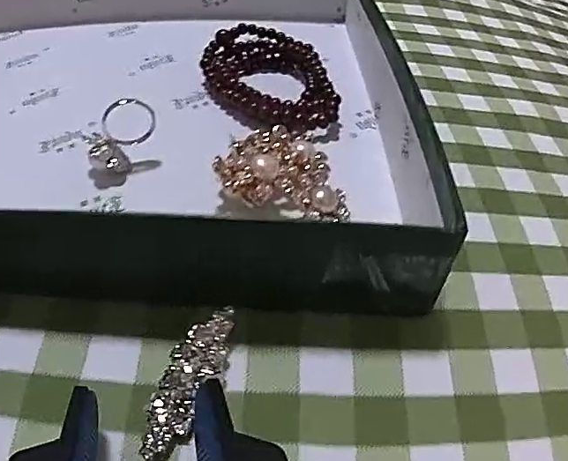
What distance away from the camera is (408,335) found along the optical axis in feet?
0.489

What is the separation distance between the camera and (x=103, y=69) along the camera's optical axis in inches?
9.58

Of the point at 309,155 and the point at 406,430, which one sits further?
the point at 309,155

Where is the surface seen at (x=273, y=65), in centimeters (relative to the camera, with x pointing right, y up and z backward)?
(-0.2, 7.7, -24.6)

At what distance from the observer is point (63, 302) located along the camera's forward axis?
146 millimetres

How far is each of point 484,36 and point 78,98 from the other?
245mm

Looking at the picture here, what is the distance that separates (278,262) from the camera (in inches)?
5.30

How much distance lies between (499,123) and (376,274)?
13.9 cm

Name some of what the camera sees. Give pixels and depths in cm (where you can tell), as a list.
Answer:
- rhinestone strip (187, 390)
- green tray (72, 257): 13.4 cm

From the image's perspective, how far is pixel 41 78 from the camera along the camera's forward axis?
0.238m

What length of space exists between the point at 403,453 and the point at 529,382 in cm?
4.6

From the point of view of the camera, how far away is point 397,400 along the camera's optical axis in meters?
0.134

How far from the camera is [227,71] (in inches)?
8.84

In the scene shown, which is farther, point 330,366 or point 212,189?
point 212,189

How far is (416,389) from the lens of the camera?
0.449 ft

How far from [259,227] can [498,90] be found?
0.632ft

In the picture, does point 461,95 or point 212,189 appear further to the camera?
point 461,95

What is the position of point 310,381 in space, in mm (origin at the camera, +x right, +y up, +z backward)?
(8, -38, -136)
